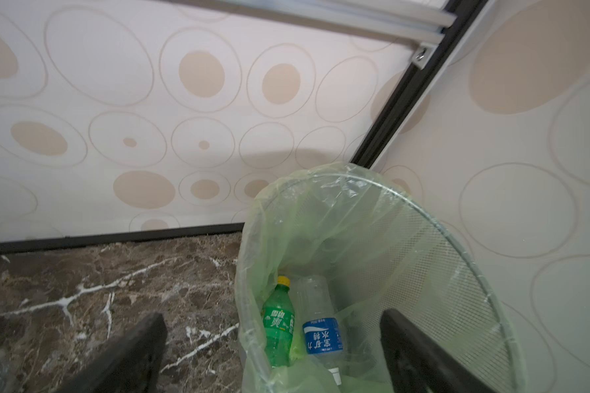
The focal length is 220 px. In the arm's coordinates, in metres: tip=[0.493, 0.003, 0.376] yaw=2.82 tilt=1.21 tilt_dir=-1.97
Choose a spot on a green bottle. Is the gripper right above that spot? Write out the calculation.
Green bottle: pixel (276, 329)
Spot straight below the gripper: (248, 355)
Offset right in the image ≈ 0.072 m
Offset up in the image ≈ 0.069 m
Image right, in the arm's axes = (cos(yaw), sin(yaw)) = (cos(2.82), sin(2.82)) = (-0.949, 0.316)
Image up, in the arm's axes = (-sin(yaw), cos(yaw)) = (-0.316, -0.949)
Move = offset right × image right + offset up × image up = 0.072 × (-0.949, 0.316) + 0.069 × (-0.316, -0.949) = (-0.090, -0.043) m
Target = tip + move = (0.493, 0.003) + (-0.090, -0.043) = (0.403, -0.040) m
Length of the move = √((-0.090)² + (-0.043)²) = 0.100 m
Lined up (within 0.02 m)? 0.100 ≥ 0.02, so no
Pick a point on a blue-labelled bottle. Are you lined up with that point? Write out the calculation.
Blue-labelled bottle: pixel (321, 329)
Spot straight below the gripper: (248, 355)
Offset right in the image ≈ 0.154 m
Offset up in the image ≈ 0.073 m
Image right, in the arm's axes = (cos(yaw), sin(yaw)) = (cos(2.82), sin(2.82)) = (-0.949, 0.316)
Image up, in the arm's axes = (-sin(yaw), cos(yaw)) = (-0.316, -0.949)
Move = offset right × image right + offset up × image up = 0.154 × (-0.949, 0.316) + 0.073 × (-0.316, -0.949) = (-0.169, -0.021) m
Target = tip + move = (0.493, 0.003) + (-0.169, -0.021) = (0.324, -0.018) m
Length of the move = √((-0.169)² + (-0.021)²) = 0.170 m
Lined up (within 0.02 m)? 0.170 ≥ 0.02, so no
